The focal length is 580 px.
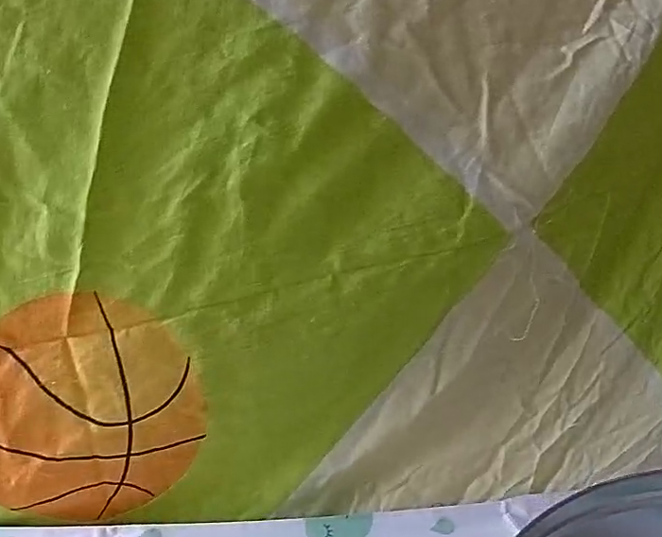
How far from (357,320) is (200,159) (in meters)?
0.114

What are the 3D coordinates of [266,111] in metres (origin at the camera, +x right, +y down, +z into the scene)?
(-0.028, -0.076, 0.273)

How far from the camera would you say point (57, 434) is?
279 mm

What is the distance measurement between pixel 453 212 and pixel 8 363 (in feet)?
0.808

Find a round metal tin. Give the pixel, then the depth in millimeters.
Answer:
(643, 504), 239 millimeters

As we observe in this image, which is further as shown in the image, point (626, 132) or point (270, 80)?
point (626, 132)

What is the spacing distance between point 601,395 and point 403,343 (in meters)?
0.157

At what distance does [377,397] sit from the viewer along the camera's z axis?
0.326 m

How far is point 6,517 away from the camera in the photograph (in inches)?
11.45

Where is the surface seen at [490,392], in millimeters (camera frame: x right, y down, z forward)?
(100, 72, 345)

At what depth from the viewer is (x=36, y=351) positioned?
26.8cm

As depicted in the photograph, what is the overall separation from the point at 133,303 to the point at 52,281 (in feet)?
0.141

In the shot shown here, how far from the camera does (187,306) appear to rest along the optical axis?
0.919 feet

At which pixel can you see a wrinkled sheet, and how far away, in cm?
(121, 147), 26.2 cm

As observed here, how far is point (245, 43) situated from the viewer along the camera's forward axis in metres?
0.267

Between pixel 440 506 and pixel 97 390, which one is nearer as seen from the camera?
pixel 97 390

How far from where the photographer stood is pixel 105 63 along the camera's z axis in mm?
256

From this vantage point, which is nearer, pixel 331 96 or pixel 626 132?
pixel 331 96

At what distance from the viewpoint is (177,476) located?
0.309 meters
